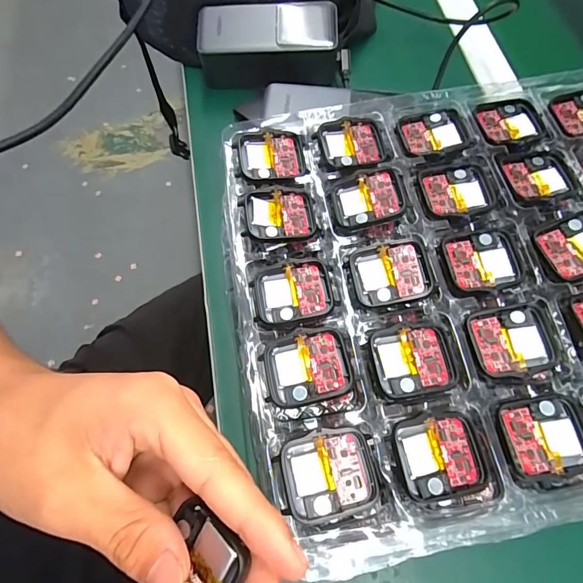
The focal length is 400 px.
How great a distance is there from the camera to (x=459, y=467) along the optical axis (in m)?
0.196

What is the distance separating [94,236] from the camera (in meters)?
1.205

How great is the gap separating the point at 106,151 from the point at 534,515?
1380 millimetres

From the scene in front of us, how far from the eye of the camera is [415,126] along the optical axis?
0.280m

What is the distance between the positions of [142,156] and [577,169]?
121.4cm

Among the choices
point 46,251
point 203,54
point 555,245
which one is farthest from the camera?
point 46,251

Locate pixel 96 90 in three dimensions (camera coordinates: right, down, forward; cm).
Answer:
(-62.9, -64.9, 130.5)

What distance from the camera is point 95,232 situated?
1217 millimetres

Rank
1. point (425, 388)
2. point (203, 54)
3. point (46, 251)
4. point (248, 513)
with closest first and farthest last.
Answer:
point (248, 513) → point (425, 388) → point (203, 54) → point (46, 251)

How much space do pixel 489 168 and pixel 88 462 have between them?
10.80 inches

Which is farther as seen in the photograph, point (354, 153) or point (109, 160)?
point (109, 160)

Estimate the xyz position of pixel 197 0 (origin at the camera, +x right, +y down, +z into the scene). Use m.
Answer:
(-0.090, -0.280, 0.390)

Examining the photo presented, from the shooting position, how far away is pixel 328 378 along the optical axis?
208 millimetres

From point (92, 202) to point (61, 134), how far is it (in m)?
0.270

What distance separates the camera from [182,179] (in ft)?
4.045

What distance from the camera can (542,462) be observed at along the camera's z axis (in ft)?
0.647

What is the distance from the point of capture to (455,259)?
0.784 feet

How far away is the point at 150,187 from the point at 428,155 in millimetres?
1122

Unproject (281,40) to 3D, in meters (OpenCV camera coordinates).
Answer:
(-0.009, -0.236, 0.380)

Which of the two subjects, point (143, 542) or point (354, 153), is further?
point (354, 153)

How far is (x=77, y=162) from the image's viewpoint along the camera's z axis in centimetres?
123.6

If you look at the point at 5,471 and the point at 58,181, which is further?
the point at 58,181

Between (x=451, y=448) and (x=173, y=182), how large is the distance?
119.0 cm
